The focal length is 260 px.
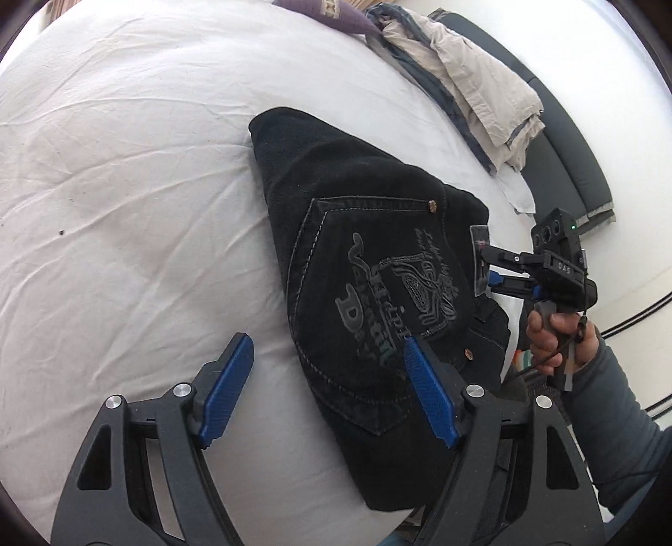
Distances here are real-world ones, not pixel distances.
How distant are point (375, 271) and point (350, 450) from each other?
9.2 centimetres

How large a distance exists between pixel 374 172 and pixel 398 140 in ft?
0.729

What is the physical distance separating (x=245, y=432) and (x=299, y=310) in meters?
0.060

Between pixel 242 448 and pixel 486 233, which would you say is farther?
pixel 486 233

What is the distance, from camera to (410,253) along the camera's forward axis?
149 millimetres

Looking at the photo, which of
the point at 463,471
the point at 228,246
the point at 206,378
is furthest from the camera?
the point at 228,246

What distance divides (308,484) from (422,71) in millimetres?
1178

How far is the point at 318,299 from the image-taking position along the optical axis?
0.367 feet

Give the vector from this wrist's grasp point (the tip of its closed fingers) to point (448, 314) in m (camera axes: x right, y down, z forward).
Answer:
(0.074, -0.007, 0.018)

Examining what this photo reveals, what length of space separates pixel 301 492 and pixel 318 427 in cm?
3.7

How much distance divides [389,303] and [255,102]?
0.625 ft

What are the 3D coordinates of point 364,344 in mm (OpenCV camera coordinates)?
(15, 33, 114)

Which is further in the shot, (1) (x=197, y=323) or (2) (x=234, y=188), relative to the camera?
(2) (x=234, y=188)

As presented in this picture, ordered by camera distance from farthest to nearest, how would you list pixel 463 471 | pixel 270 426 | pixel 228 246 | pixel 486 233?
pixel 486 233 > pixel 228 246 > pixel 270 426 > pixel 463 471

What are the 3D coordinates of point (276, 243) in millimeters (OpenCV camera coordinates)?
(-27, -13, 124)

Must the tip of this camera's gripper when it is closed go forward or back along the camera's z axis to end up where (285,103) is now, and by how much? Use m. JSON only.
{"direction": "forward", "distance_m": 0.070}

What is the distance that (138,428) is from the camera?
5.1 centimetres

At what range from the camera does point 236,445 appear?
0.085 meters

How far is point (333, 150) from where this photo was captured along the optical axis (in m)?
0.142

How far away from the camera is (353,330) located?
11.3 centimetres

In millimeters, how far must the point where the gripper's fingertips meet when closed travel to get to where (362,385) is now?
32

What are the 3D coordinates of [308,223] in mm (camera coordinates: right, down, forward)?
(-11, -22, 120)

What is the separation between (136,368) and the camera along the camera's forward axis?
0.075 meters

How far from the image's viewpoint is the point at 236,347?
9.2 cm

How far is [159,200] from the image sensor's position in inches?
4.16

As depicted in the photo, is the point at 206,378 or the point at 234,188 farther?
the point at 234,188

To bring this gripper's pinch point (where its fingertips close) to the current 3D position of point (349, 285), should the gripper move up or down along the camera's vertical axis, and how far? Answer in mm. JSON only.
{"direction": "up", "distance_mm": 28}
